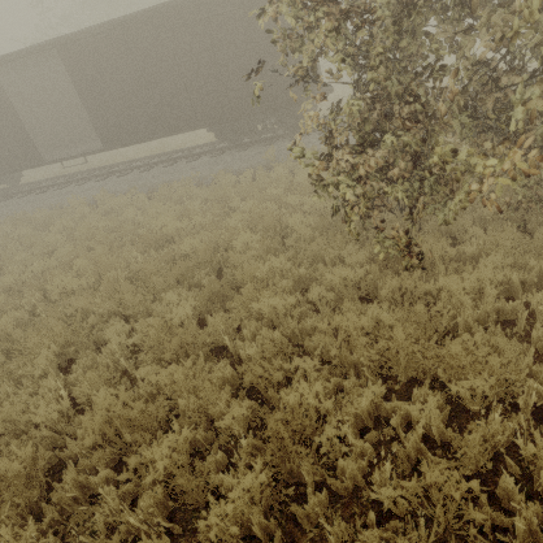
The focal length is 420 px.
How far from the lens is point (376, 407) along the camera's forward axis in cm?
434

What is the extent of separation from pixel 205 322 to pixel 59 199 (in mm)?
13125

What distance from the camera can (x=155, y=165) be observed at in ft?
56.0

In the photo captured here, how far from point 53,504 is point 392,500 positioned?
3367mm

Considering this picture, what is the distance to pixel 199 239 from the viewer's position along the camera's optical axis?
9.81 meters

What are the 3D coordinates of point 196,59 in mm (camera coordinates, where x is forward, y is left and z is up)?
(13609, 2295, 6778)

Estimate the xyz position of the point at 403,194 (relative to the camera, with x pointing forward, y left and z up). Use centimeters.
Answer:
(540, -179, 103)

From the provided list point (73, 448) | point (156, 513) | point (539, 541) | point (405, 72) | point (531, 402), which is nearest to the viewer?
point (539, 541)

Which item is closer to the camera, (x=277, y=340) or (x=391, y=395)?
(x=391, y=395)

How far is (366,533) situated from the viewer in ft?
10.3

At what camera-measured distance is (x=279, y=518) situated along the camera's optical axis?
3.79 meters

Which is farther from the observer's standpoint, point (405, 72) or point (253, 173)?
point (253, 173)

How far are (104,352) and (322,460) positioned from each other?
4063mm

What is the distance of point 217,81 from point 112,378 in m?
10.9

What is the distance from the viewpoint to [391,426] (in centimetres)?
417

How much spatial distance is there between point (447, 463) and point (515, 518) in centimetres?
80

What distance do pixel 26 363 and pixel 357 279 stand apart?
5164mm

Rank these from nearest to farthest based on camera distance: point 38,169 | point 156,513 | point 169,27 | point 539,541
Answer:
point 539,541
point 156,513
point 169,27
point 38,169

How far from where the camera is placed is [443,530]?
321 cm

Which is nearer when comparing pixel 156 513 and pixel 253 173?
pixel 156 513

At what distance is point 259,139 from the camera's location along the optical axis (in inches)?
606

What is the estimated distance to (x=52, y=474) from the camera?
5.21 meters

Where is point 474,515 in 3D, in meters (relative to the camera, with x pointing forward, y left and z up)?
(2.84, -1.47, -1.75)
